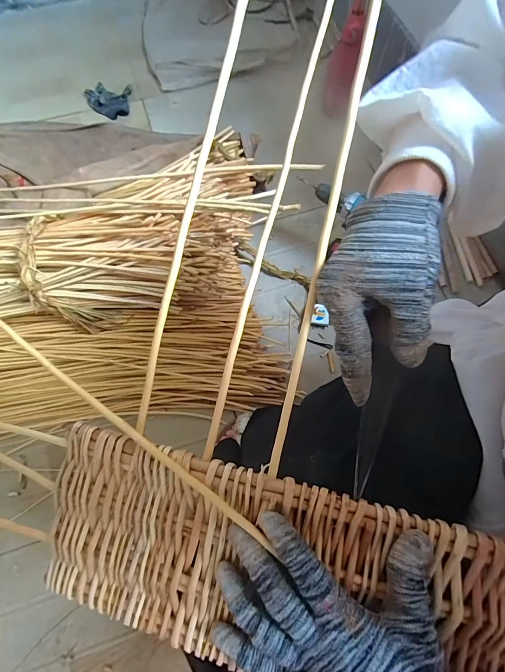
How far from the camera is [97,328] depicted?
764mm

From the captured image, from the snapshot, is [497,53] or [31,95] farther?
[31,95]

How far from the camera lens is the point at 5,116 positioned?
1171mm

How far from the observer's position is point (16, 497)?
71.9 cm

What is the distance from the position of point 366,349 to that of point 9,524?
0.33 meters

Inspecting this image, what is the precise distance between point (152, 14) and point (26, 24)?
51.8cm

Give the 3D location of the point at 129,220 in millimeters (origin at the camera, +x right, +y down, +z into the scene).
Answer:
(-251, -237, 676)

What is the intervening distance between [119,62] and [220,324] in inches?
45.53

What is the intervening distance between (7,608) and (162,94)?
1494 mm

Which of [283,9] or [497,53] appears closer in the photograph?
[497,53]

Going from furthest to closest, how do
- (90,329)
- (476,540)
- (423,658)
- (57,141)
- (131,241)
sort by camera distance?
(57,141)
(90,329)
(131,241)
(476,540)
(423,658)

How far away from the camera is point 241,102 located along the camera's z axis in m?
1.04

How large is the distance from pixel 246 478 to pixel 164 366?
1.812 feet

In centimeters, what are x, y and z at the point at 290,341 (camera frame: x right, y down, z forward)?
(9.4, 1.4, 81.4)

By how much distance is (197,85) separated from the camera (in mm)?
1148

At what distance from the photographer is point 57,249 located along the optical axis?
0.67 meters

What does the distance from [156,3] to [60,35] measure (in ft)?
1.29

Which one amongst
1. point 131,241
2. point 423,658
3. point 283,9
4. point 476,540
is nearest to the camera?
point 423,658

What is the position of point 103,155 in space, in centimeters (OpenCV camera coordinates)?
(-48.4, -58.5, 107.2)

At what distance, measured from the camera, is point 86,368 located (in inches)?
29.66

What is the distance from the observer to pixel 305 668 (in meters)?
0.20

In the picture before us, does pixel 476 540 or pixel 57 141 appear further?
pixel 57 141

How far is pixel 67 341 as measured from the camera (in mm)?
756
